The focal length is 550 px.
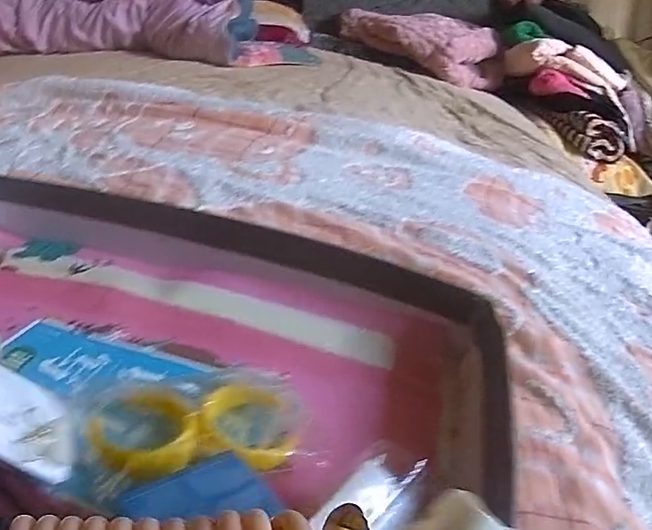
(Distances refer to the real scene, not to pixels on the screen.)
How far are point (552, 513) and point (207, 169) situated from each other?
1.182 ft

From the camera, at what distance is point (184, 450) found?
0.160m

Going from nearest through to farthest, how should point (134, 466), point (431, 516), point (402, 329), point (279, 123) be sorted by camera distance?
point (431, 516)
point (134, 466)
point (402, 329)
point (279, 123)

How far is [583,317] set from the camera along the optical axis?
1.193 feet

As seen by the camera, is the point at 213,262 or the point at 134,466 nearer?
the point at 134,466

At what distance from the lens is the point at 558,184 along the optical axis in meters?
0.690

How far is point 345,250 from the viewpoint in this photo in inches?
10.59

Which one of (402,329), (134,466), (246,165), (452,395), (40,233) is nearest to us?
(134,466)

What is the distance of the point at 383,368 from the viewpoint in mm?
250

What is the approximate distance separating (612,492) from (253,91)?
2.542ft

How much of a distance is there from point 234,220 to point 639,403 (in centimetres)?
25.4

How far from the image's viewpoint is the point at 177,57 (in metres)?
1.091

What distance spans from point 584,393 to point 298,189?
0.268 m

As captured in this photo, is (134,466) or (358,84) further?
(358,84)

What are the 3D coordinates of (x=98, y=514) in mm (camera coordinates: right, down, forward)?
(-66, 74, 141)

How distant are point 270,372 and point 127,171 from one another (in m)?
0.257

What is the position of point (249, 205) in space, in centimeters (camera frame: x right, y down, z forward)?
(-5.4, -4.3, 39.4)

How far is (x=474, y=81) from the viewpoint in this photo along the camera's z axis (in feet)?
4.855

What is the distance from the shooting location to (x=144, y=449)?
0.529 feet

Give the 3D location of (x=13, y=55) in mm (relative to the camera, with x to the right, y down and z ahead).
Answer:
(-693, -547, 1103)

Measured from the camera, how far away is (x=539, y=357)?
29.3 centimetres

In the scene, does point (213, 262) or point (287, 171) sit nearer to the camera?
point (213, 262)

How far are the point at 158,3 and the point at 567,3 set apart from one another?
1.358 m
